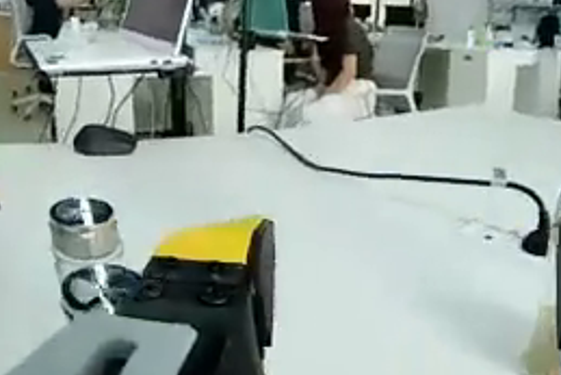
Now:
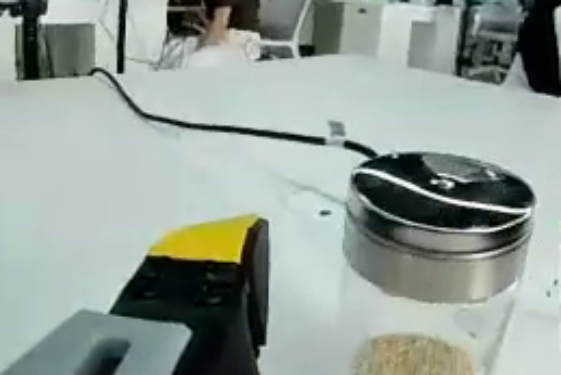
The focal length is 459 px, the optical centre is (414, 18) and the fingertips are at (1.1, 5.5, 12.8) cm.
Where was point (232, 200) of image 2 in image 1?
[418, 234]
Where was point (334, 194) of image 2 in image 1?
[500, 224]
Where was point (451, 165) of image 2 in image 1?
out of view
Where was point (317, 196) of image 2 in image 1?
[482, 226]
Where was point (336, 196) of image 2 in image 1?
[502, 226]
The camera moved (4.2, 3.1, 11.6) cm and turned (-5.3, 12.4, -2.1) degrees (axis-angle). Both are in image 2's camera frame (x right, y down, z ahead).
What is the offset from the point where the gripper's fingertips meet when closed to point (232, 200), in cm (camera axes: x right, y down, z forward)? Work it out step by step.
Match in image 1: (418, 234)
Lens distortion: too large to triangulate
Estimated depth ~ 31.6 cm
Right of the camera ~ -14.1 cm
Down from the camera ~ 14.1 cm
From the fingertips = (right, down, depth) - fingertips = (-14.1, 14.1, 31.6) - (1.1, 5.5, 12.8) = (-15.2, 8.6, 18.8) cm
Would the fingertips close on that exact spot? no
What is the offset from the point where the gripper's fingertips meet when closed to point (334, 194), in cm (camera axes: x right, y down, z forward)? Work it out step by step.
Match in image 1: (500, 224)
Lens distortion: too large to triangulate
Estimated depth ~ 35.7 cm
Right of the camera ~ -6.6 cm
Down from the camera ~ 14.5 cm
From the fingertips = (right, down, depth) - fingertips = (-6.6, 14.5, 35.7) - (1.1, 5.5, 12.8) = (-7.7, 9.0, 22.9) cm
Would the fingertips close on that exact spot? no
